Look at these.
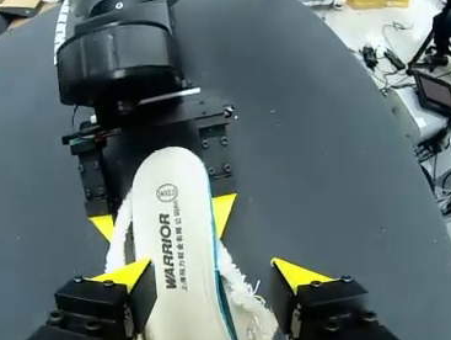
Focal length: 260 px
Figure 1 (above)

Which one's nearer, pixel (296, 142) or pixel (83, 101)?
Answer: pixel (83, 101)
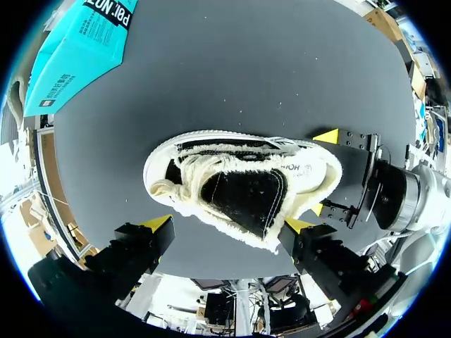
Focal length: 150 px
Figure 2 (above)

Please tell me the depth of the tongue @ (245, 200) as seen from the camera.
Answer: 11.0 centimetres
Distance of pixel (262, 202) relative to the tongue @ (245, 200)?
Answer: 1.3 centimetres
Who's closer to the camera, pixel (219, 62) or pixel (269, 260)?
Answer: pixel (219, 62)
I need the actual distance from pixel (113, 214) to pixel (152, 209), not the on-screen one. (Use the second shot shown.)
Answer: 12.6 centimetres
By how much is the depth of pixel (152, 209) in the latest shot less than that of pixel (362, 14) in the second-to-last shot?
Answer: 135.0 centimetres
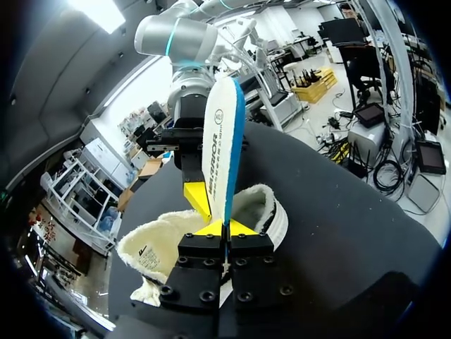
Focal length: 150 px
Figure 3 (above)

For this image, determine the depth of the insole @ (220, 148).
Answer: 10.0 centimetres
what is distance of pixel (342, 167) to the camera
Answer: 17.2 centimetres
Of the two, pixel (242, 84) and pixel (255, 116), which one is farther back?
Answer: pixel (255, 116)
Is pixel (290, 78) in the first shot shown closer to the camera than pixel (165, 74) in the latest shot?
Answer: yes
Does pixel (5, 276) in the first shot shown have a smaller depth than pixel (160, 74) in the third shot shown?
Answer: yes
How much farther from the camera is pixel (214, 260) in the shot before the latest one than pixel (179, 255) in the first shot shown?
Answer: 11.0 centimetres
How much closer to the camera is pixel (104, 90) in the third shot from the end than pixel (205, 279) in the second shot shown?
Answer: 73.1 centimetres
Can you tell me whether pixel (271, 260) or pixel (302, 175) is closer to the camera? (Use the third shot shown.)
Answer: pixel (271, 260)
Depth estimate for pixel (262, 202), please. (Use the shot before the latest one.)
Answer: 10.4 centimetres
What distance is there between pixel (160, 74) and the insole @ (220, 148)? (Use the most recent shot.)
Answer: 489.9 centimetres
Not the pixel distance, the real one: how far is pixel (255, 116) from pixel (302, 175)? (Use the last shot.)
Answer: 188.5 centimetres
